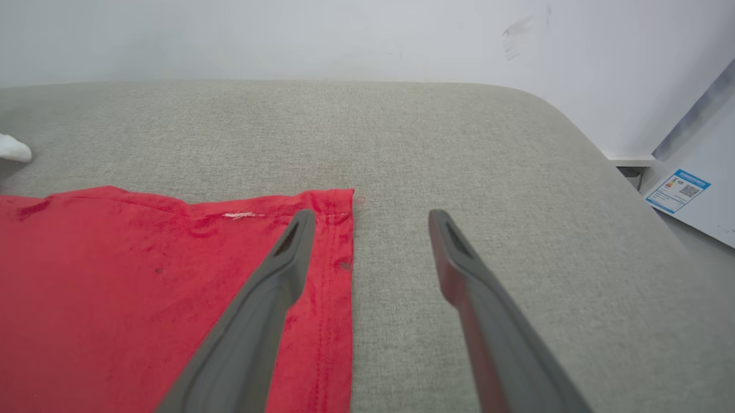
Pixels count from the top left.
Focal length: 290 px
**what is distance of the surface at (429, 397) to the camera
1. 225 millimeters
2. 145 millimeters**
2

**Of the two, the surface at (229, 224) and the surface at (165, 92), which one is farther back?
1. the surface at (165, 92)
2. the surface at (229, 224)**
1

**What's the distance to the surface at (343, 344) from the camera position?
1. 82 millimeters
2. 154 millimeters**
2

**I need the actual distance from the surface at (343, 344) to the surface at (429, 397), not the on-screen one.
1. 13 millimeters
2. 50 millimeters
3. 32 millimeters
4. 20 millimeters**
2

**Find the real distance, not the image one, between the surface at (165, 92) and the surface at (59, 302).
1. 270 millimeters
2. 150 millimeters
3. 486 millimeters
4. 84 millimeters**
1

